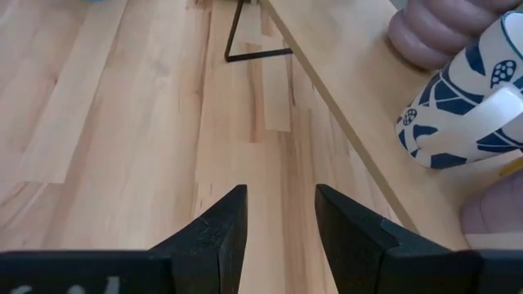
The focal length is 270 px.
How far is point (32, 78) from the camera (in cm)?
33.0
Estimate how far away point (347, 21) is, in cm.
32.0
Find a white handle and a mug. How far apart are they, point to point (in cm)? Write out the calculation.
White handle: pixel (500, 109), depth ~ 15.0 cm
Mug: pixel (460, 122), depth ~ 16.6 cm
Offset across the image ~ 1.3 cm
Depth offset = 16.6 - 15.0 = 1.6 cm
Total distance = sqrt(offset across the image**2 + depth offset**2) = sqrt(1.3**2 + 1.6**2) = 2.1 cm
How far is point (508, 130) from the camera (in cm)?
17.3
